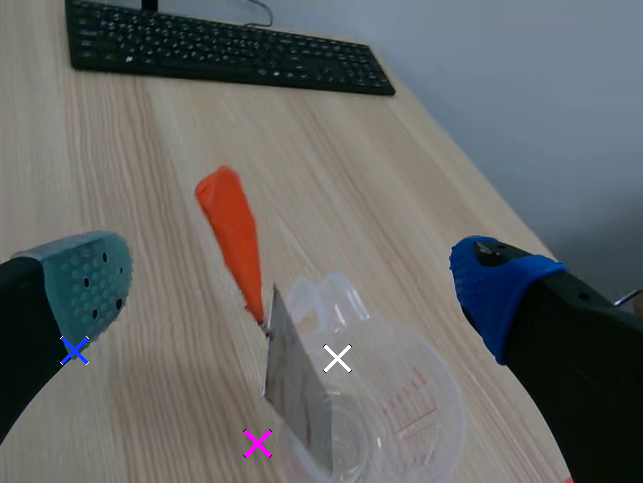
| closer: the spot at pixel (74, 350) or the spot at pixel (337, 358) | spot at pixel (74, 350) |
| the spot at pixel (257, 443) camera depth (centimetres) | 23.8 |
